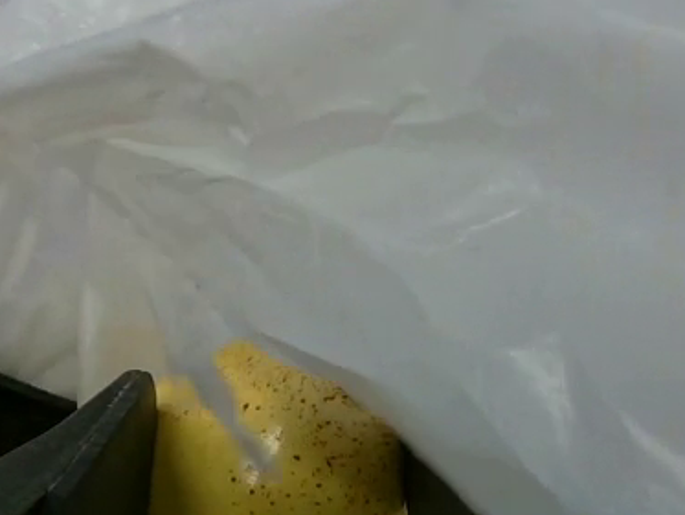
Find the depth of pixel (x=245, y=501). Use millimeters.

Along the camera's viewing axis, pixel (x=245, y=501) is 118 millimeters out.

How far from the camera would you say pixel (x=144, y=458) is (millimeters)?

Seen from the camera, pixel (x=144, y=458) lies at a depth of 129 millimeters.

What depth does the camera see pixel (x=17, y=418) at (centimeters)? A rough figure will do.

Seen from the camera, pixel (x=17, y=418) lies at a depth of 16 centimeters.

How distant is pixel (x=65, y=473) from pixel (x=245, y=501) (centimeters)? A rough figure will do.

The estimated distance from pixel (x=65, y=473) to pixel (x=245, y=501) is 4 centimeters.

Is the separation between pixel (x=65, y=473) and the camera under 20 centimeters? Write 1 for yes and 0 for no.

1

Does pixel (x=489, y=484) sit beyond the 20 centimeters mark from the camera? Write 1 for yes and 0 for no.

0

